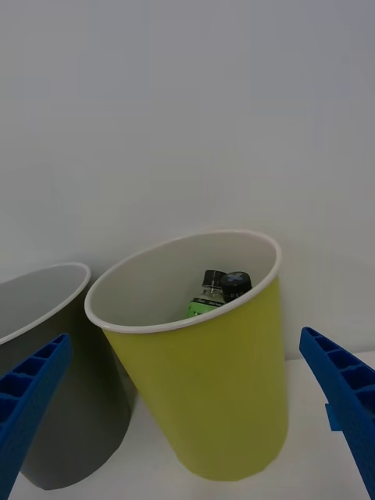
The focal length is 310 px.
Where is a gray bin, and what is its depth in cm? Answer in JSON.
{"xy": [73, 406], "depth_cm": 35.1}
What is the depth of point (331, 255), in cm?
40.0
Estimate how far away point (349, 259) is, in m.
0.399
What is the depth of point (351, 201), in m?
0.368
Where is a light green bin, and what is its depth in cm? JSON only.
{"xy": [211, 390], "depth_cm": 26.9}
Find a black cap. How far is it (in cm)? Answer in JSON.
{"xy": [237, 284], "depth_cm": 30.4}
